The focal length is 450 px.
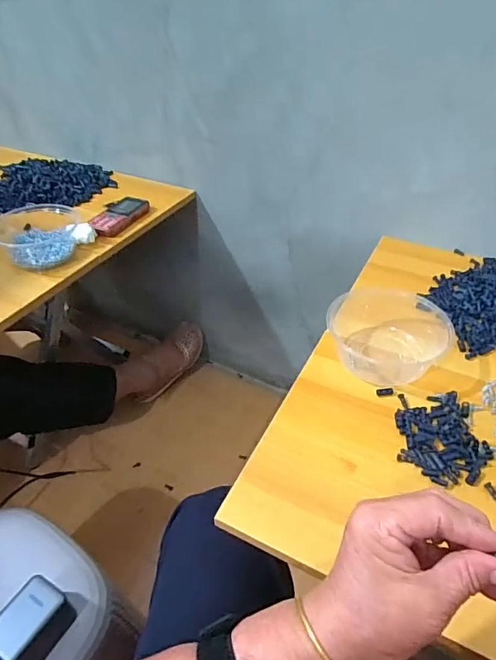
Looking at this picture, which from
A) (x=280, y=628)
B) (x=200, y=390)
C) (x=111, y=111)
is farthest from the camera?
(x=200, y=390)

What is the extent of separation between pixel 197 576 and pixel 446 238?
0.615 m

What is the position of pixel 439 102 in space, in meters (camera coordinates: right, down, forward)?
(0.269, -0.321, 0.635)

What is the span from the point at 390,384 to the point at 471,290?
0.227 meters

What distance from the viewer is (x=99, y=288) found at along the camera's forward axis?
4.463 feet

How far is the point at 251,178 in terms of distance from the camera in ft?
2.766

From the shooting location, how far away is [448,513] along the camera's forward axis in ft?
0.782

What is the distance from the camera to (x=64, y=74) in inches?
36.17

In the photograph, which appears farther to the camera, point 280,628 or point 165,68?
point 165,68

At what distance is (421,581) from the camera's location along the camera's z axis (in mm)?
229

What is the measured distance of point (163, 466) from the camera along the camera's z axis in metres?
1.039

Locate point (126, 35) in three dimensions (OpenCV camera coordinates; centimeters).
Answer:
(-21.2, -51.5, 78.6)

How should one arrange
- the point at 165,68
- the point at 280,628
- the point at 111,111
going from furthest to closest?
the point at 111,111 → the point at 165,68 → the point at 280,628

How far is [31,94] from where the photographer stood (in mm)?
980

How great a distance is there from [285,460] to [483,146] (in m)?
0.523

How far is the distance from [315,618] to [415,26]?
686 millimetres

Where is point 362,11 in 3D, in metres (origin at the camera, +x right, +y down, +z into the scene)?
(0.157, -0.436, 0.616)

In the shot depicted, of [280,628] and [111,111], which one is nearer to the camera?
[280,628]

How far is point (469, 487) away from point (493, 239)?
430 mm

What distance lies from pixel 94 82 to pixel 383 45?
22.05 inches

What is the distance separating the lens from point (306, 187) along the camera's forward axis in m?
0.819

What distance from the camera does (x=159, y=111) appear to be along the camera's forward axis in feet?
2.793

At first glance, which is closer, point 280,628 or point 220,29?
point 280,628
